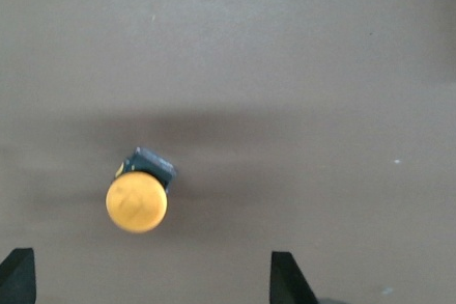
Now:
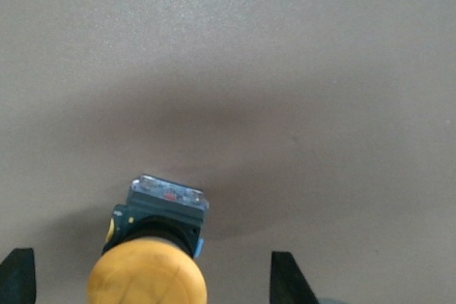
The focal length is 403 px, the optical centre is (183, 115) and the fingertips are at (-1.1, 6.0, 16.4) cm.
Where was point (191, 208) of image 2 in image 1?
[166, 172]
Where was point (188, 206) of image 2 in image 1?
[164, 171]
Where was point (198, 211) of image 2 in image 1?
[169, 175]
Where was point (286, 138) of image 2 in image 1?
[231, 150]
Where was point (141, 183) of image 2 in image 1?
[141, 150]
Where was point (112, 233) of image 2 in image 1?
[121, 170]
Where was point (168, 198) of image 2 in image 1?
[155, 163]
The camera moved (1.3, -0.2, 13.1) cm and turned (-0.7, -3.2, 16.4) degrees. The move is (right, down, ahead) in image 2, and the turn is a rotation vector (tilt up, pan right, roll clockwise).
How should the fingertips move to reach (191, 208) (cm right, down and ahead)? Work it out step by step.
Match in image 1: (166, 172)
Lens distortion: small
With the camera's turn undone = (166, 172) rotated by (0.7, 3.2, -16.4) degrees = (204, 166)
Shift in y = 166 - 208 = -42 px
Pixels from centre = 166 - 115 = 51 px
Depth = (focal length * move down - pixels from centre * move ahead) / shift = (403 * (-0.2) - 51 * 13.1) / (-42) = (-80.6 - 668.1) / (-42) = -748.7 / (-42) = 17.8 cm
Right of the camera = (x - centre x) * depth / focal length = (191 - 183) * 17.8 / 403 = 0.4 cm
Down from the camera = (y - centre y) * depth / focal length = (208 - 115) * 17.8 / 403 = 4.1 cm
From the fingertips = (right, down, depth) - fingertips = (0.4, 4.1, 17.8) - (-1.1, 6.0, 16.4) = (1.5, -1.9, 1.4) cm
Between the fingers? no
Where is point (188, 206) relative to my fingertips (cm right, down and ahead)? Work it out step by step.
Match in image 1: (164, 171)
Lens distortion: small
With the camera's turn undone = (164, 171) rotated by (0.7, 3.2, -16.4) degrees = (202, 166)
Shift in y = 166 - 206 = -40 px
Pixels from centre = 166 - 115 = 51 px
Depth = (focal length * move down - pixels from centre * move ahead) / shift = (403 * (-0.2) - 51 * 13.1) / (-40) = (-80.6 - 668.1) / (-40) = -748.7 / (-40) = 18.7 cm
Right of the camera = (x - centre x) * depth / focal length = (188 - 183) * 18.7 / 403 = 0.2 cm
Down from the camera = (y - centre y) * depth / focal length = (206 - 115) * 18.7 / 403 = 4.2 cm
From the fingertips = (right, down, depth) - fingertips = (0.2, 4.2, 18.7) - (-1.1, 6.0, 16.4) = (1.3, -1.8, 2.3) cm
Between the fingers? no
